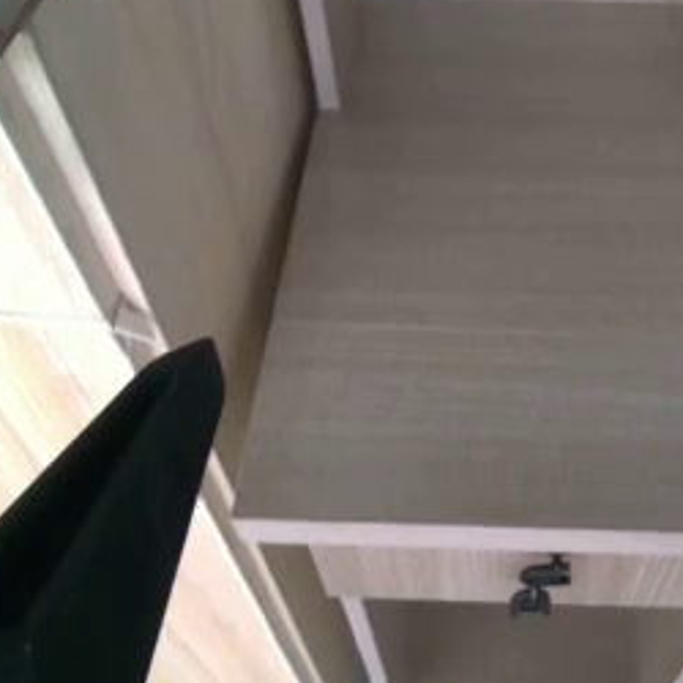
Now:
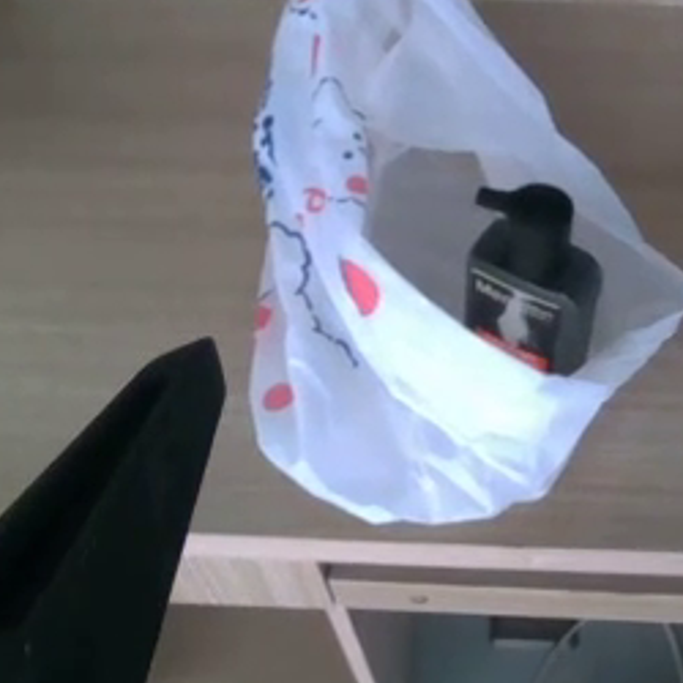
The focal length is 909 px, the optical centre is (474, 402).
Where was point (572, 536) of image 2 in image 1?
out of view
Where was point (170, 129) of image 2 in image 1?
[568, 135]
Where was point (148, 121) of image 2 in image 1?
[544, 126]
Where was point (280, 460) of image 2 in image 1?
out of view
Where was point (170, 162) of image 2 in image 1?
[580, 167]
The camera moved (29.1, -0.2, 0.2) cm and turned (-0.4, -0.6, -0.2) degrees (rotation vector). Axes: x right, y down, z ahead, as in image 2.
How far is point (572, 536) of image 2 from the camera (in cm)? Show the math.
Same point in image 1: out of view, so can't triangulate
Depth by eye ≈ 47.4 cm
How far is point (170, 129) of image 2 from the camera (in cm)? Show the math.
Same point in image 1: (568, 135)
Lens distortion: small
With the camera's turn undone = (568, 135) rotated by (0.4, 0.6, 0.2) degrees = (579, 128)
Parallax in x = 579 - 170 = 409 px
Pixels from centre = 579 - 474 = 105 px
Depth = (focal length * move right - pixels from centre * move ahead) / parallax = (909 * 29.1 - 105 * 0.2) / 409 = (26451.9 - 21) / 409 = 26430.9 / 409 = 64.6 cm
